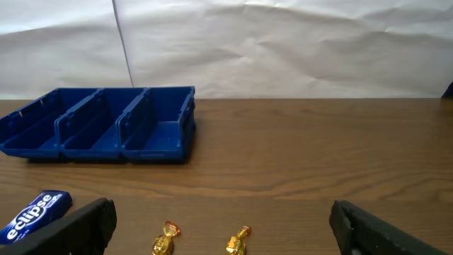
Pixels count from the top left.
is the gripper right of the tray seen at x=99, y=124
Write 1 for yes and 0 for no.
Answer: 1
How far to go forward till I'm level with the tray seen at x=99, y=124, in centimetres? Just the number.
Answer: 33.4
